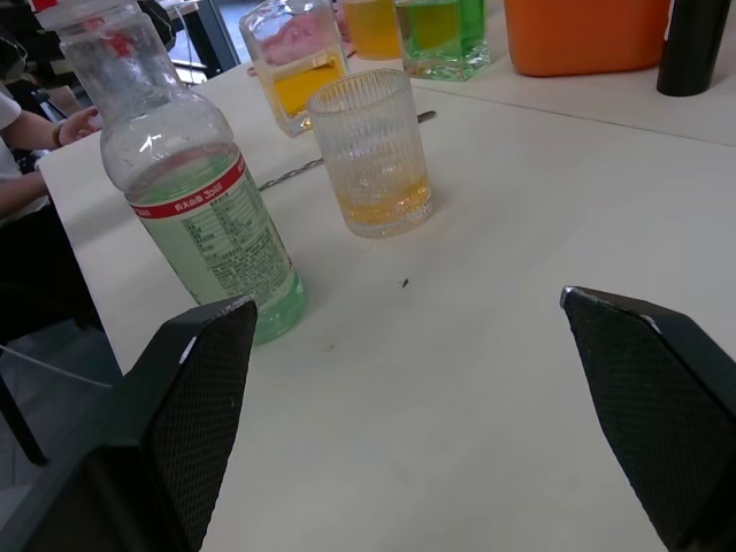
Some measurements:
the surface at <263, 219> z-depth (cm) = 24
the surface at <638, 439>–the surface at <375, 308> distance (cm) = 20
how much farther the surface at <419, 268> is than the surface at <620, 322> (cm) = 21
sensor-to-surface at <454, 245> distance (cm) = 30
